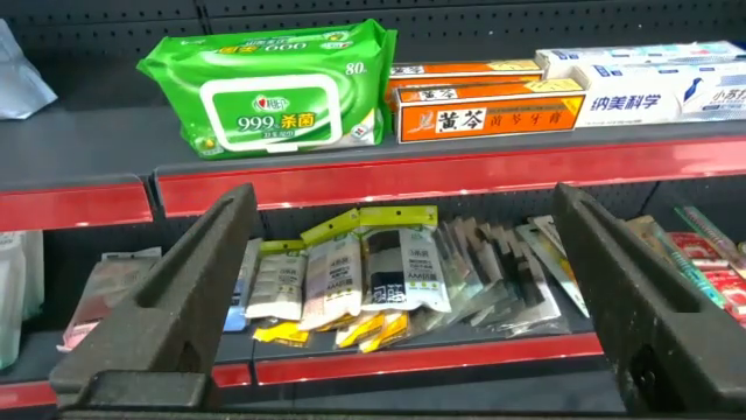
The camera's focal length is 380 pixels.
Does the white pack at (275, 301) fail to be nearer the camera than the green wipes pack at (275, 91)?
yes
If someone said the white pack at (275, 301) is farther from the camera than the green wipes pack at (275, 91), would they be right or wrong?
right
